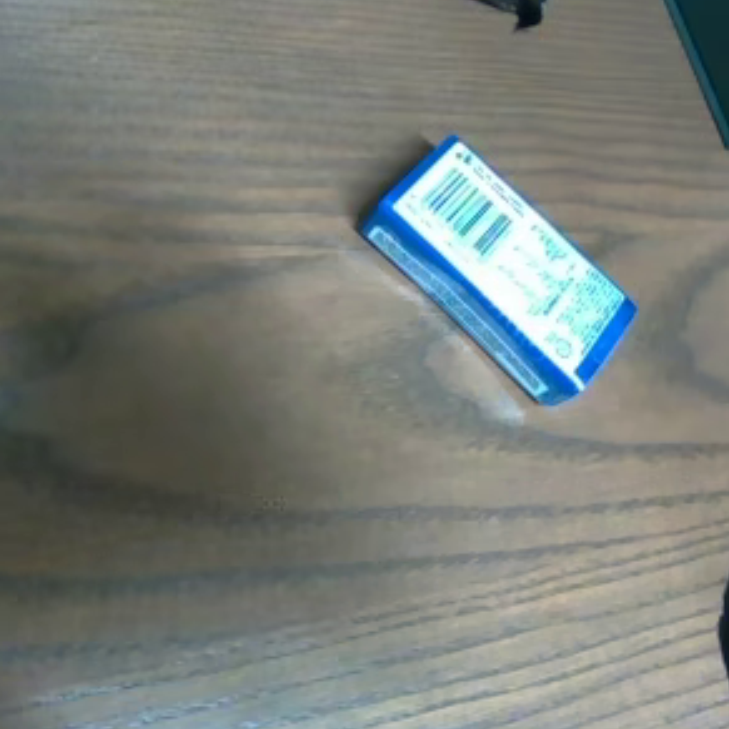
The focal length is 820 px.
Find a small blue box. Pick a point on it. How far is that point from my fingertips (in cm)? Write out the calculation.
Where the fingertips would meet: at (336, 580), depth ≈ 9.5 cm
Small blue box: at (457, 229), depth ≈ 22.7 cm
Forward = object depth − fingertip depth = 22.7 − 9.5 = 13.2 cm
Right of the fingertips ≈ 3.2 cm
Down from the fingertips ≈ -5.1 cm
Distance = √(forward² + right² + down²) = √(13.2² + 3.2² + (-5.1)²) = 14.5 cm
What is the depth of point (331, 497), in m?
0.210
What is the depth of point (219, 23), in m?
0.254
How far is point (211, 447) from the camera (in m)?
0.205
